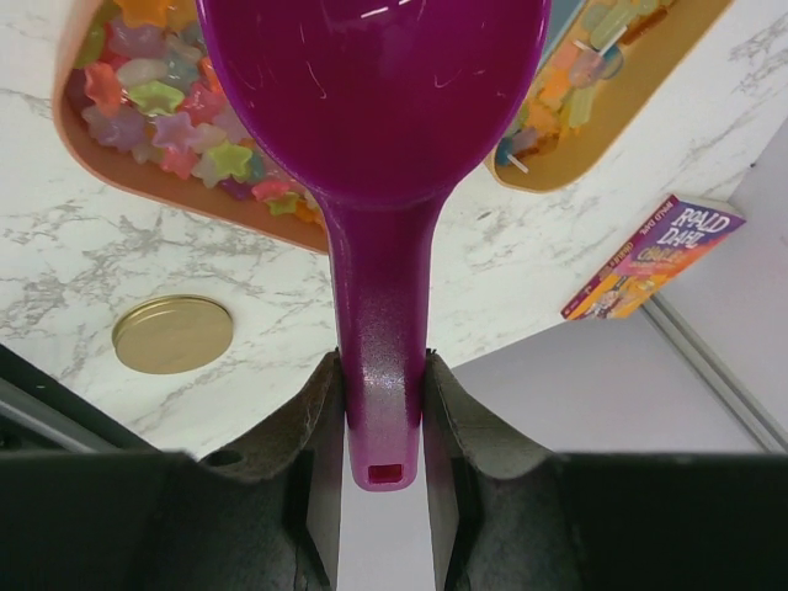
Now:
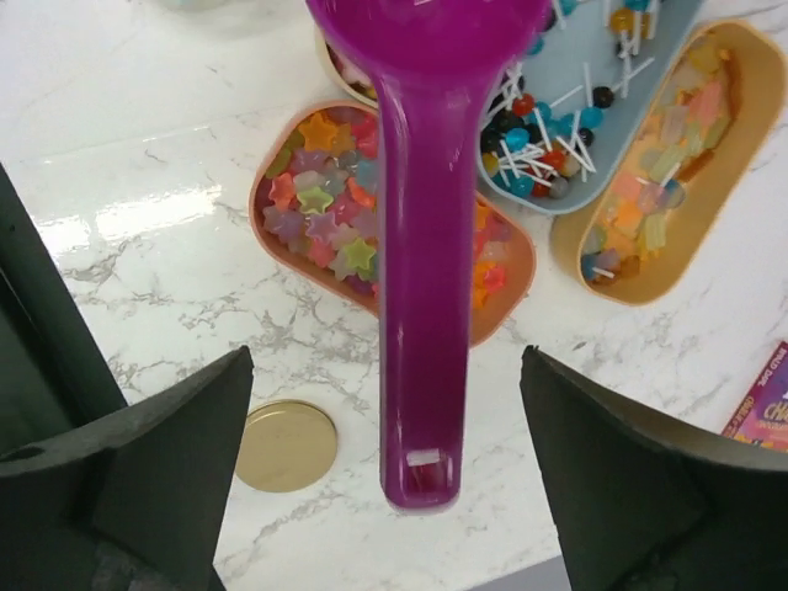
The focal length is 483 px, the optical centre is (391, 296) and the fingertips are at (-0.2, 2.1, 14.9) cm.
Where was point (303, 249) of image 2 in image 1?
[154, 156]
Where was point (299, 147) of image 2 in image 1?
[116, 19]
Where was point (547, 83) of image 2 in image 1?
out of view
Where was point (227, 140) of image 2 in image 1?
out of view
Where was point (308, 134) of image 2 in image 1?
[127, 5]
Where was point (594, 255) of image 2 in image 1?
[512, 136]
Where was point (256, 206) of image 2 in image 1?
[70, 107]
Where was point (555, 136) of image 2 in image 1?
out of view
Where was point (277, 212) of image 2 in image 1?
[104, 118]
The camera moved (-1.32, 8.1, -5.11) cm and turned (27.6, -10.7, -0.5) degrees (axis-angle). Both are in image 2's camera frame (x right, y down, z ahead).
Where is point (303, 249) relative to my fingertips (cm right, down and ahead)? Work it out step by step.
Match in image 1: (154, 156)
Lens distortion: small
Without the rotation = (154, 156) rotated by (-27.6, 10.7, 0.5) degrees = (262, 394)
Parallax in y = 394 - 249 = 145 px
Pixels from centre = 394 - 296 = 98 px
Depth = (focal length * move down - pixels from centre * move ahead) / parallax = (483 * 8.1 - 98 * (-5.11)) / 145 = (3912.3 - (-500.78)) / 145 = 4413.08 / 145 = 30.4 cm
Right of the camera = (x - centre x) * depth / focal length = (303 - 391) * 30.4 / 483 = -5.5 cm
Down from the camera = (y - centre y) * depth / focal length = (249 - 296) * 30.4 / 483 = -3.0 cm
From the fingertips = (right, down, depth) - fingertips = (-5.5, -3.0, 30.4) - (-0.2, 2.1, 14.9) = (-5.3, -5.1, 15.5) cm
Would closing now pinch that exact spot? no
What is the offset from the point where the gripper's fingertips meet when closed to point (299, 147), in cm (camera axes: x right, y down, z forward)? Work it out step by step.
Match in image 1: (116, 19)
Lens distortion: small
Without the rotation = (116, 19) rotated by (-27.6, 10.7, 0.5) degrees = (253, 286)
Parallax in y = 286 - 147 = 139 px
Pixels from centre = 286 - 296 = -10 px
Depth = (focal length * move down - pixels from centre * move ahead) / parallax = (483 * 8.1 - (-10) * (-5.11)) / 139 = (3912.3 - 51.1) / 139 = 3861.2 / 139 = 27.8 cm
Right of the camera = (x - centre x) * depth / focal length = (299 - 391) * 27.8 / 483 = -5.3 cm
Down from the camera = (y - centre y) * depth / focal length = (147 - 296) * 27.8 / 483 = -8.6 cm
From the fingertips = (right, down, depth) - fingertips = (-5.3, -8.6, 27.8) - (-0.2, 2.1, 14.9) = (-5.1, -10.7, 12.9) cm
Would closing now pinch that exact spot? no
